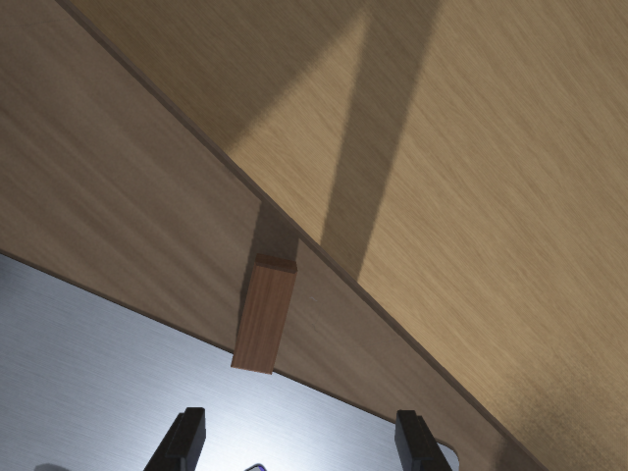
Compared with the fingertips, the block near (x=264, y=314) sits off to the side by 1.5 cm to the left.
The horizontal and vertical correction to target pixel (x=467, y=441) is 8.4 cm to the right and 5.7 cm down.
Distance from the fingertips to pixel (x=55, y=68): 16.4 cm.
Pixel (x=467, y=441) is at a depth of 20.3 cm.
